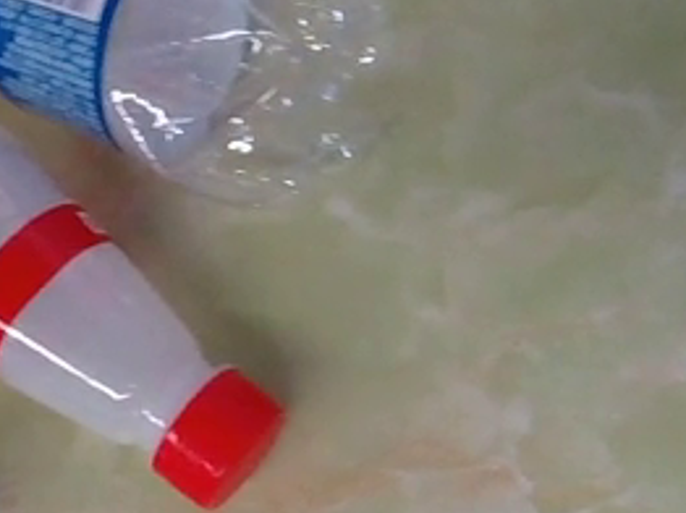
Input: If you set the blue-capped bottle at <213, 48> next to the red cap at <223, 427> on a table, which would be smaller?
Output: the red cap
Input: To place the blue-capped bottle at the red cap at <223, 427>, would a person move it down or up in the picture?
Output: down
